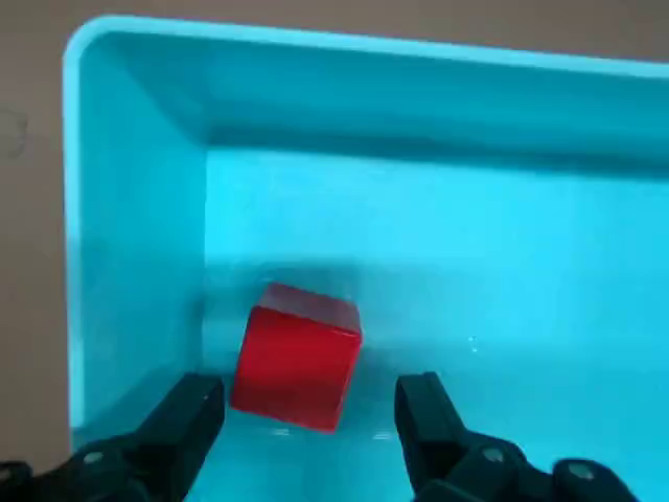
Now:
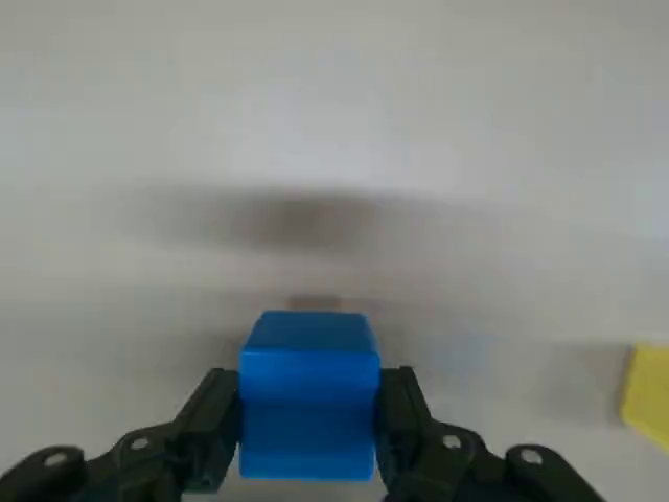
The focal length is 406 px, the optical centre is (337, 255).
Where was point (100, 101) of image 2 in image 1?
out of view
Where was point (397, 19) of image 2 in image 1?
out of view
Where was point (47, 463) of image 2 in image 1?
on the gripper
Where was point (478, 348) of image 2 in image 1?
out of view
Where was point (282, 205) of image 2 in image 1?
out of view
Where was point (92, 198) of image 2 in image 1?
out of view
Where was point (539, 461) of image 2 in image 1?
on the gripper
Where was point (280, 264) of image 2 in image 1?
out of view
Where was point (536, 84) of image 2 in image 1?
out of view
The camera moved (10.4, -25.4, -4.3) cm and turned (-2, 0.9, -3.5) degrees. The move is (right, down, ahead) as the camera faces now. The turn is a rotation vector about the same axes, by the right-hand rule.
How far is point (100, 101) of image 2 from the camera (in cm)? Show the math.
Same point in image 1: out of view, so can't triangulate
Depth ≈ 20.8 cm
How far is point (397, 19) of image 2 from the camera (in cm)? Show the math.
Same point in image 1: out of view, so can't triangulate
Depth ≈ 20.8 cm
